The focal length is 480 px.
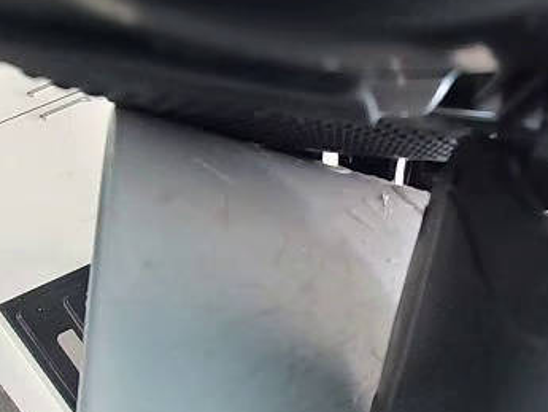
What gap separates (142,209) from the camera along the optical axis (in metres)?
0.087

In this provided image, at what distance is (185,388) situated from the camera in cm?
8.7

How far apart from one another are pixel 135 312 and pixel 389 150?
52 mm

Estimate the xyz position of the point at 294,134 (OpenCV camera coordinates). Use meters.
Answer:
(0.004, -0.012, 0.084)

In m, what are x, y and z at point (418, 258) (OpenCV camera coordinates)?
(0.021, 0.008, 0.068)

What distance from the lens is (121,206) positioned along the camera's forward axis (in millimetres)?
87

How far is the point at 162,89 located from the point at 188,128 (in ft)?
0.063

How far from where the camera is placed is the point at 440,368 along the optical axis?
0.061 metres

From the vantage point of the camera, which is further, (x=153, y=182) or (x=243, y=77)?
(x=153, y=182)

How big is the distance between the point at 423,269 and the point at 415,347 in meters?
0.012

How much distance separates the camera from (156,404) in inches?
3.41

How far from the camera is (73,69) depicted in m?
0.066

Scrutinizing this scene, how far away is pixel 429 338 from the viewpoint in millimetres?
63

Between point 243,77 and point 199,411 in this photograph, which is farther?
point 199,411

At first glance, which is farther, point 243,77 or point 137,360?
point 137,360

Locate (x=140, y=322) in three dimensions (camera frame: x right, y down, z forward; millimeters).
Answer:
(-22, 20, 87)

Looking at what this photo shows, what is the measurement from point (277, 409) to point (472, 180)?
0.057m

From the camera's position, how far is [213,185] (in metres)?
0.091

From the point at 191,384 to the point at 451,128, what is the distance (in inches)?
2.45

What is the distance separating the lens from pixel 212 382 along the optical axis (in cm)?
8.8
